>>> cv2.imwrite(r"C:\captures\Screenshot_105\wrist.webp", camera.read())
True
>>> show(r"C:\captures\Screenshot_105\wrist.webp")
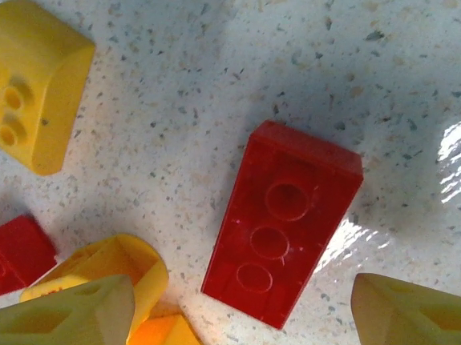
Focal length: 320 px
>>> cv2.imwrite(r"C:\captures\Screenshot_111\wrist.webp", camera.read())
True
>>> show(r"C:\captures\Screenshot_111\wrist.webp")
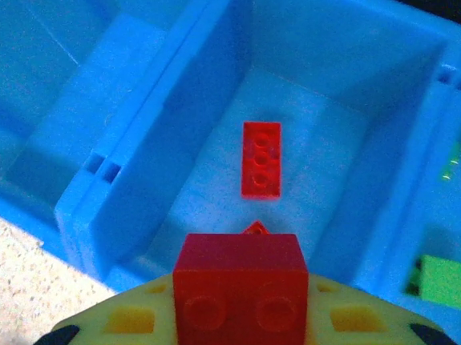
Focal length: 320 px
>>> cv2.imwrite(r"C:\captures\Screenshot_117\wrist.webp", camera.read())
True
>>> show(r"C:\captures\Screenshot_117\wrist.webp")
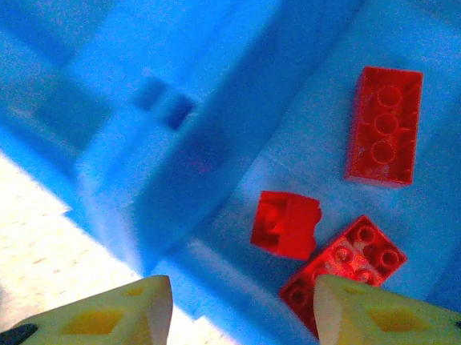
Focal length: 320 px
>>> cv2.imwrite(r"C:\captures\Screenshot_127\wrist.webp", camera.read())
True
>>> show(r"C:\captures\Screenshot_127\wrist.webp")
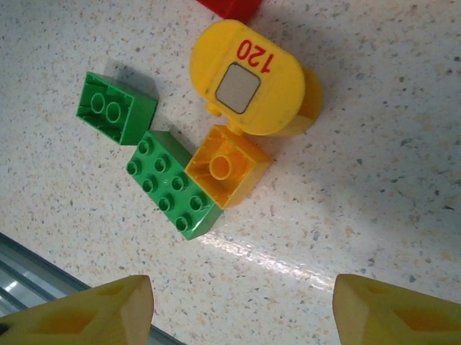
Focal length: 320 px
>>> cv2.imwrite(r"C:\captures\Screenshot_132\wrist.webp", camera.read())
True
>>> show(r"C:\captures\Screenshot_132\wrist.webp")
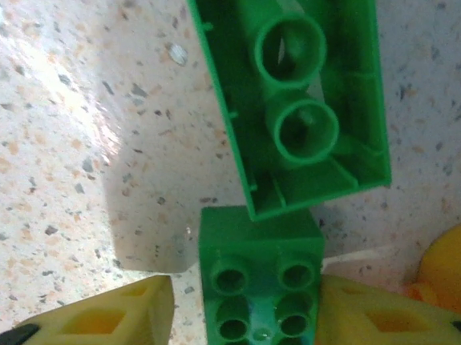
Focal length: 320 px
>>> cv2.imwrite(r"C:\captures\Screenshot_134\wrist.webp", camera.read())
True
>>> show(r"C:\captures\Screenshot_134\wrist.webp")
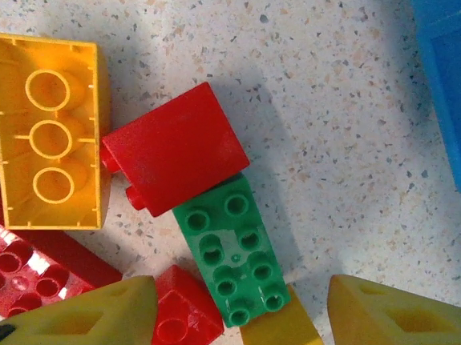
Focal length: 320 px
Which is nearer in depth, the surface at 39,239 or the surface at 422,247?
The surface at 39,239
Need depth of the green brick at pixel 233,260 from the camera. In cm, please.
12.9 centimeters
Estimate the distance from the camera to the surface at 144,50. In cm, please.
12.3 centimeters
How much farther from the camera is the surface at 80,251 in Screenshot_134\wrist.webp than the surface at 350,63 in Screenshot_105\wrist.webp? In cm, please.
4.5 centimeters
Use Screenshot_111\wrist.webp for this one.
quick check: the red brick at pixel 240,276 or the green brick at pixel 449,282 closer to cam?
The red brick
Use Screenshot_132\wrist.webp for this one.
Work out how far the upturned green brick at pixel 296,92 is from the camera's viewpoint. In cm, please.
6.6 centimeters
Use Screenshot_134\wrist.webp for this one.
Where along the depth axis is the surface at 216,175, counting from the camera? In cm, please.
10.6 centimeters
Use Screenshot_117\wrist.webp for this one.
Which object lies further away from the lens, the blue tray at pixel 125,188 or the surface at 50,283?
The surface at 50,283
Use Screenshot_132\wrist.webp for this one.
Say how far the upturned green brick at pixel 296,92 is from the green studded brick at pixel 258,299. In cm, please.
5.4 centimeters
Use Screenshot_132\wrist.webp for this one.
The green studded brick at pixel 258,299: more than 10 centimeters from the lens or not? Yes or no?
No
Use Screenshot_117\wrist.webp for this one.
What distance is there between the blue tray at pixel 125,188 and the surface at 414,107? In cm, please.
15.6 centimeters
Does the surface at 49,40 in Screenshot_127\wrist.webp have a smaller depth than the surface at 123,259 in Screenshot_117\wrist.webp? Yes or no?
No
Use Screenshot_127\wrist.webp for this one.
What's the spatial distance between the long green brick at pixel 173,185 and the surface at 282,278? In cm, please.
8.0 centimeters
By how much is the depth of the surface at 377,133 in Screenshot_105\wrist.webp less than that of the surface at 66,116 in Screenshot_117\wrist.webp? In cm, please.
12.8 centimeters
